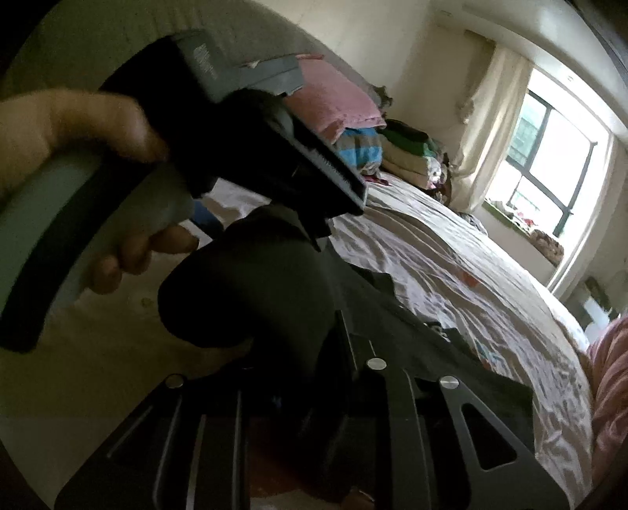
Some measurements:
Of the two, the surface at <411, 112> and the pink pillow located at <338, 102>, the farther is the surface at <411, 112>.
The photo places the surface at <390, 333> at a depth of 216 millimetres.
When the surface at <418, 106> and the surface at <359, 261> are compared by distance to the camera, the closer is the surface at <359, 261>.
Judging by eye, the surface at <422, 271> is 402 millimetres from the camera.
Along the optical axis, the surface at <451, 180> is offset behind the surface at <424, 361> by 1819 millimetres.
